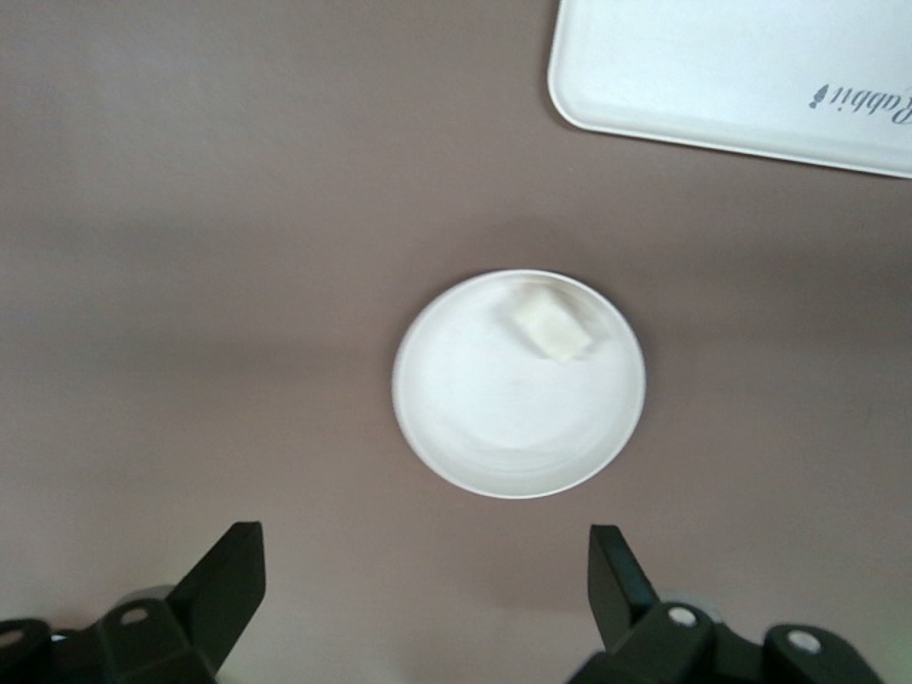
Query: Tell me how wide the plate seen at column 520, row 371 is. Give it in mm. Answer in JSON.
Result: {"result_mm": 203}
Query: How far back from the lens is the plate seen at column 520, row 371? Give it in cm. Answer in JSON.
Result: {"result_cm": 45.8}
